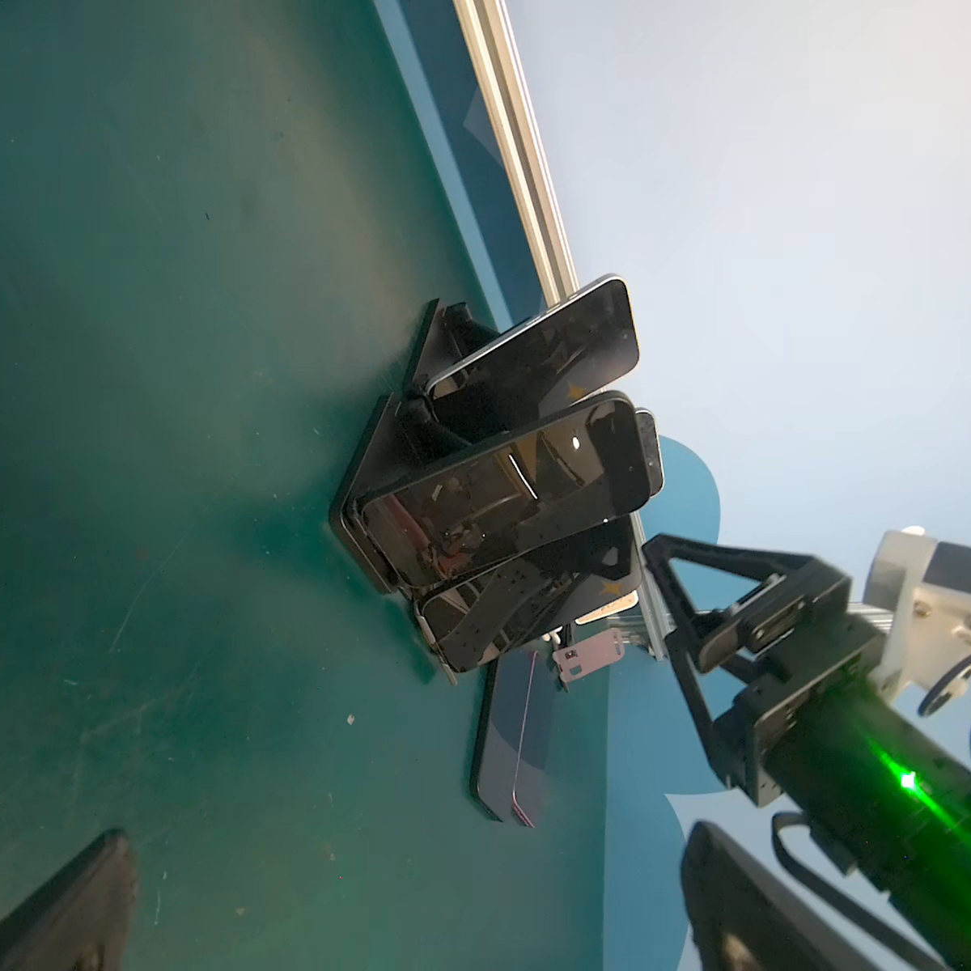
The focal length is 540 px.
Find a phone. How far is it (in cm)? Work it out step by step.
Position in the image: (563, 352)
Edges: (442, 423), (631, 316)
Apparent size = sqrt((631 - 442)**2 + (423 - 316)**2) = 217 px
True size ~ 13.9 cm
Depth = focal length * true size / apparent size = 540 * 13.9 / 217 = 34.6 cm
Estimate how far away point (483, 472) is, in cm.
26.5
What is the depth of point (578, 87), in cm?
44.9
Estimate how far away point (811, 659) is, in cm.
21.3
